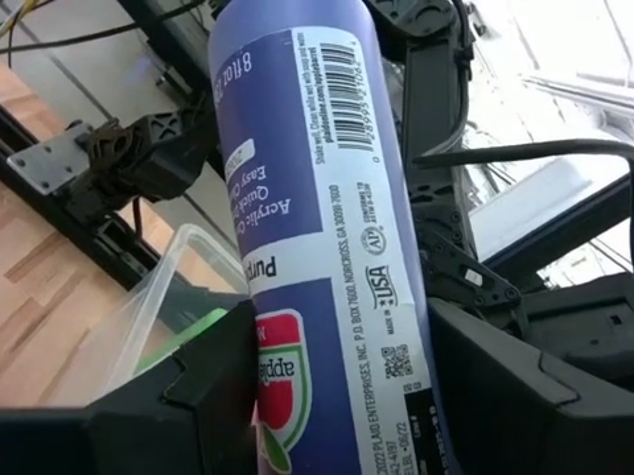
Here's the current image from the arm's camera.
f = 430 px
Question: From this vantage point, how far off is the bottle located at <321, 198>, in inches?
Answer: Roughly 3.5in.

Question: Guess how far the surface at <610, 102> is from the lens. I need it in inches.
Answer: About 128.0in.

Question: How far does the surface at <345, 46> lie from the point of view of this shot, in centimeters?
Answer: Depth: 9.8cm.

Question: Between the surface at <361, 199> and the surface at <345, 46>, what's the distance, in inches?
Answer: Around 1.4in.

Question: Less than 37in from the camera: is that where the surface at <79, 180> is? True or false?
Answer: True.

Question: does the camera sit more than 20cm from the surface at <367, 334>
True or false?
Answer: False.

